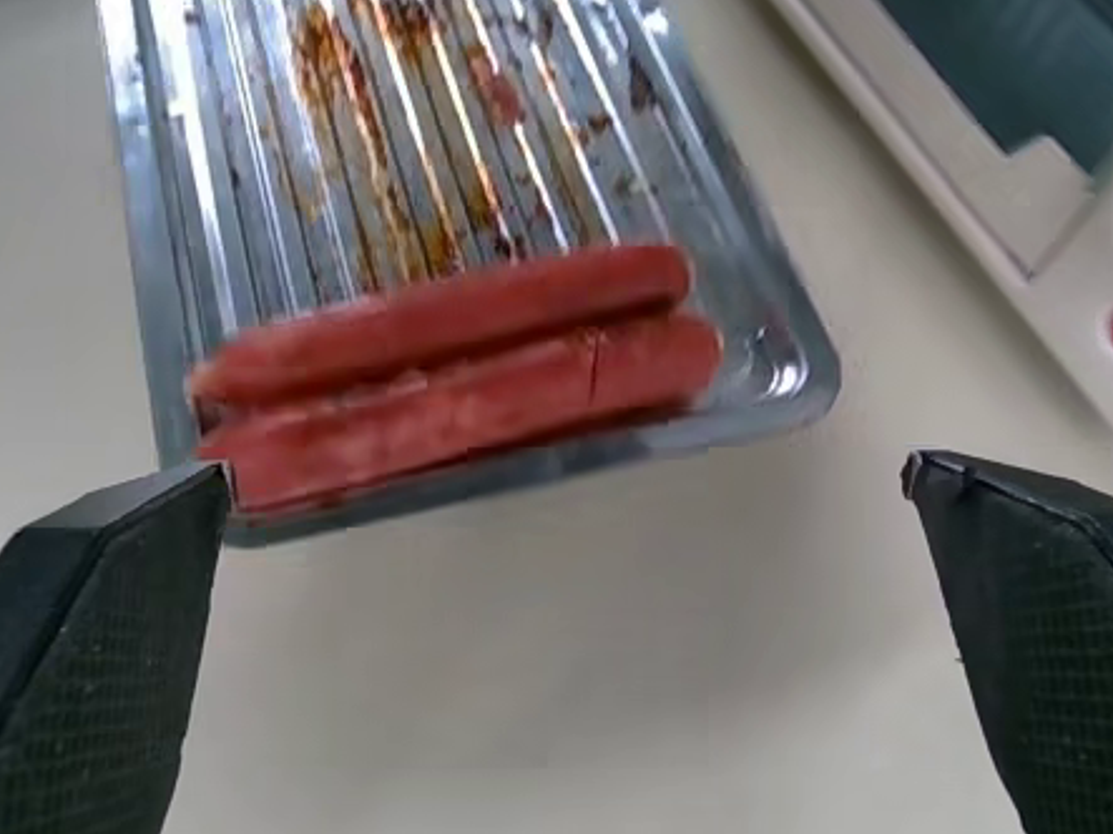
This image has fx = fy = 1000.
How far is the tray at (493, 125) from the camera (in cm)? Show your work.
Actual size ≈ 15.9 cm
Endpoints: (126, 180), (700, 95)
Size in pixels = √((700 − 126)² + (180 − 95)²) = 580 px
Distance from the camera = focal length × actual size / size in pixels = 1000 × 15.9 / 580 = 27.4 cm
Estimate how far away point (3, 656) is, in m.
0.062
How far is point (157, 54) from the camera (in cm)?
26.9
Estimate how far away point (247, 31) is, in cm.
28.0
